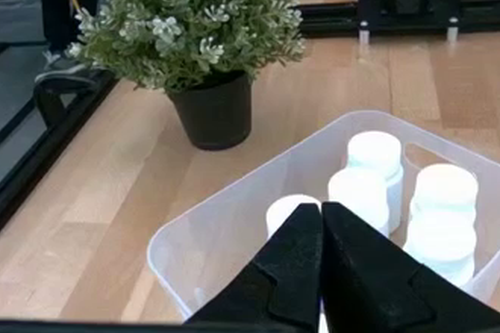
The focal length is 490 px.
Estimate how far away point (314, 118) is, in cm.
50.2
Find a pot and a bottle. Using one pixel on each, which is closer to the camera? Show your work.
Pot: pixel (212, 105), depth: about 43.4 cm
Bottle: pixel (356, 186), depth: about 30.8 cm
Compare the depths: 30.8 < 43.4
Closer to the camera: bottle
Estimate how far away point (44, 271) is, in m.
0.38
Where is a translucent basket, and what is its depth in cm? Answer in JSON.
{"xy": [205, 244], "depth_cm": 32.1}
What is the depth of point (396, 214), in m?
0.35
